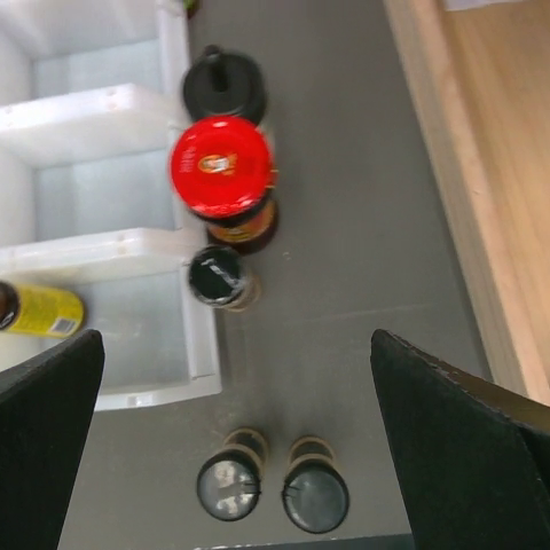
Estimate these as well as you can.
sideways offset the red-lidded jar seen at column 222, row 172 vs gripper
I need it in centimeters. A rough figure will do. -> left by 1 cm
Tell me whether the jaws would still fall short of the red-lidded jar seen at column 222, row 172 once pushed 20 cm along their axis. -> no
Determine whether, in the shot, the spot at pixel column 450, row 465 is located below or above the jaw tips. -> below
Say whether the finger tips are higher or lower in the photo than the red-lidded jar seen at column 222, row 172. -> lower
